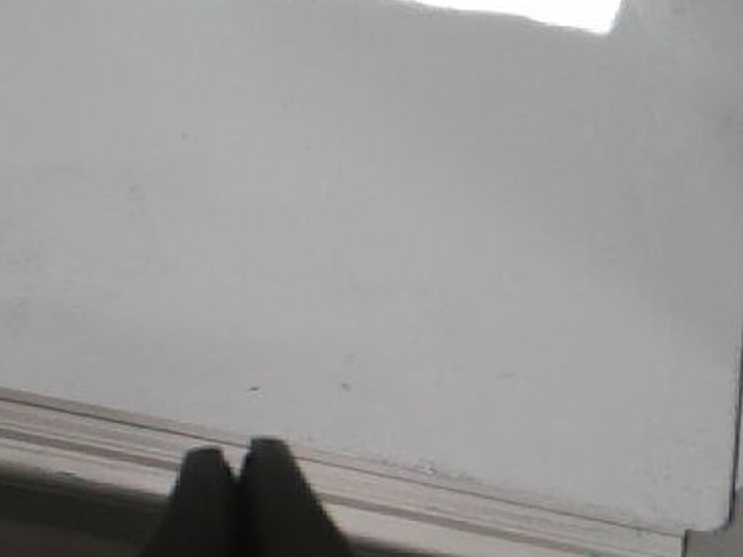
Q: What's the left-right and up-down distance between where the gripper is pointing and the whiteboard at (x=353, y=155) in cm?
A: 3.1 cm to the right, 0.6 cm up
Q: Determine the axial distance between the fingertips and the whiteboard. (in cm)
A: 14.6 cm
